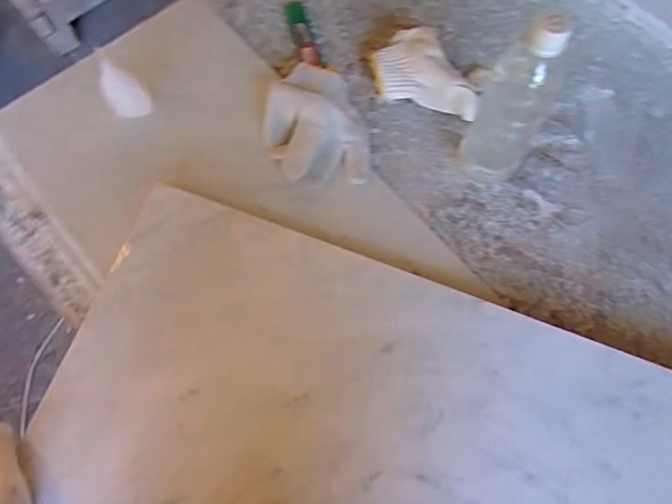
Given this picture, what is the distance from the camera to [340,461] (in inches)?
17.46

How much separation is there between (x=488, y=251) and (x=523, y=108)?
157 mm

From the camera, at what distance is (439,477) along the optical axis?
434 mm

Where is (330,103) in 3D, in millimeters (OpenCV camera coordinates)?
(-6, -170, 560)

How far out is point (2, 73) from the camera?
59.33 inches

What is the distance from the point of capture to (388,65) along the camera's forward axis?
58.0 cm

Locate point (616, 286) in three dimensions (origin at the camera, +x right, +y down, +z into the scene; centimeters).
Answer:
(30.4, 3.7, 52.8)

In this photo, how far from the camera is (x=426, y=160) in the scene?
1.880 feet

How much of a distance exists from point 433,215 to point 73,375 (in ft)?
1.334

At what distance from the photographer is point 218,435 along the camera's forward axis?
0.455 m

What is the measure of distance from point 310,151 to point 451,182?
16.6 cm

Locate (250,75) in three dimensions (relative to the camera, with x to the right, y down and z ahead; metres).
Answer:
(-0.102, -0.212, 0.585)

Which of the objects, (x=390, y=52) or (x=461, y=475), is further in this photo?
(x=390, y=52)

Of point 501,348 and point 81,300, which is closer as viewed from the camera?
point 501,348

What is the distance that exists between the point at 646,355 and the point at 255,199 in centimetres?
43.6

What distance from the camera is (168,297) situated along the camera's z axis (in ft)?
1.604

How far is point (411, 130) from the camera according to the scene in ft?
1.923

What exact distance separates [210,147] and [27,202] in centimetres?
21.3

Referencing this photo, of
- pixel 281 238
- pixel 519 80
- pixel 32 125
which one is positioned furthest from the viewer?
pixel 32 125

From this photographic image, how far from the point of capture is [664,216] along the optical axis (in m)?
0.549

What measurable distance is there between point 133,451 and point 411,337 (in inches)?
11.09

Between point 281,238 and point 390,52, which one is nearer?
point 281,238

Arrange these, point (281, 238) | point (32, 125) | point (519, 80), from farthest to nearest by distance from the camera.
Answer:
point (32, 125) > point (281, 238) > point (519, 80)
